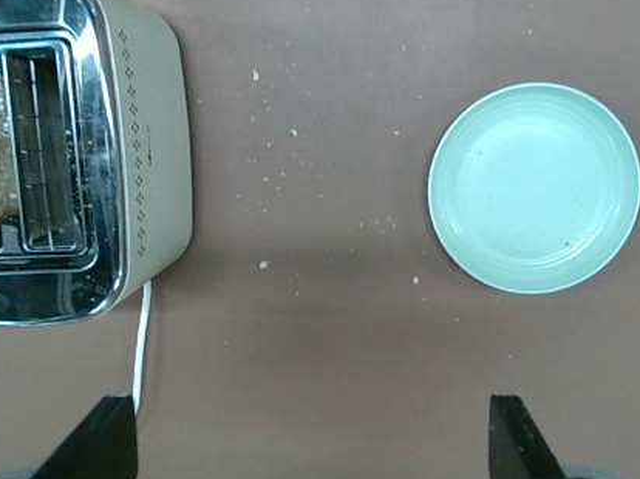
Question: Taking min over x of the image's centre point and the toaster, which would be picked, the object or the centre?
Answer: the object

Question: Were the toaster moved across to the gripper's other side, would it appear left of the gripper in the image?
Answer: no

